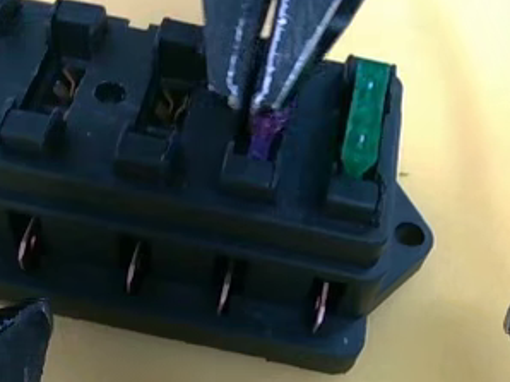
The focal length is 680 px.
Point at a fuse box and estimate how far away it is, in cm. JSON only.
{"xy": [98, 185], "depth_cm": 9.8}
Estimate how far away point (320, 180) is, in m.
0.100
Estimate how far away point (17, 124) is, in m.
0.097
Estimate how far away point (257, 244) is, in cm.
10.1
